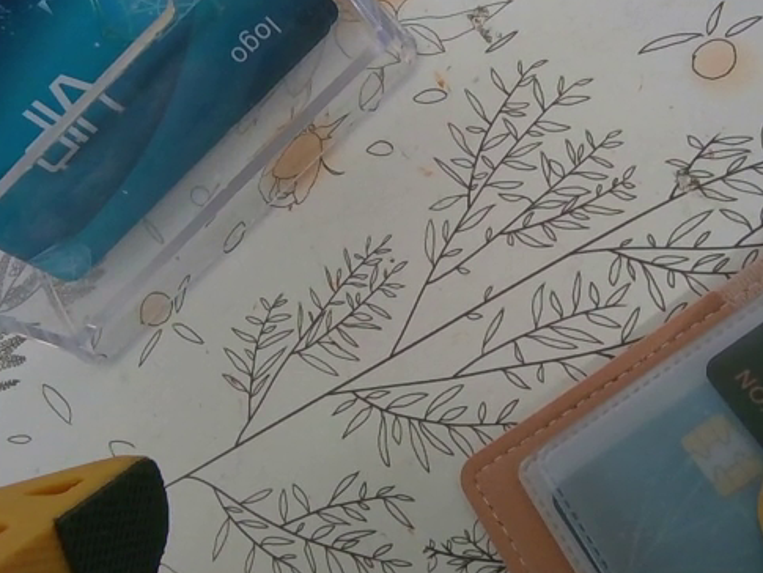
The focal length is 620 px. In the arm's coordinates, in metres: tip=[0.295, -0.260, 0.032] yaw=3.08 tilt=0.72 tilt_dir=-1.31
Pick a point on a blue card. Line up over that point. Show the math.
Blue card: pixel (109, 81)
Going straight down, the gripper lands at: (495, 467)
Offset right in the image ≈ -0.067 m
Offset up in the image ≈ 0.074 m
Image right, in the arm's axes = (cos(yaw), sin(yaw)) = (cos(3.08), sin(3.08)) = (-0.998, 0.062)
Image up, in the arm's axes = (-sin(yaw), cos(yaw)) = (-0.062, -0.998)
Move = offset right · image right + offset up · image up = -0.067 · (-0.998, 0.062) + 0.074 · (-0.062, -0.998) = (0.062, -0.078) m
Goal = tip + move = (0.295, -0.260) + (0.062, -0.078) = (0.357, -0.338) m
Length of the move = √(0.062² + (-0.078)²) = 0.100 m
Lined up before the move (within 0.02 m)? 0.100 ≥ 0.02, so no
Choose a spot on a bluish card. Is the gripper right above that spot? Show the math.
Bluish card: pixel (659, 506)
Going straight down, the gripper lands at: (495, 467)
Offset right in the image ≈ 0.028 m
Offset up in the image ≈ -0.004 m
Image right, in the arm's axes = (cos(yaw), sin(yaw)) = (cos(3.08), sin(3.08)) = (-0.998, 0.062)
Image up, in the arm's axes = (-sin(yaw), cos(yaw)) = (-0.062, -0.998)
Move = offset right · image right + offset up · image up = 0.028 · (-0.998, 0.062) + (-0.004) · (-0.062, -0.998) = (-0.028, 0.006) m
Goal = tip + move = (0.295, -0.260) + (-0.028, 0.006) = (0.267, -0.254) m
Length of the move = √((-0.028)² + 0.006²) = 0.029 m
Lined up (within 0.02 m)? 0.029 ≥ 0.02, so no
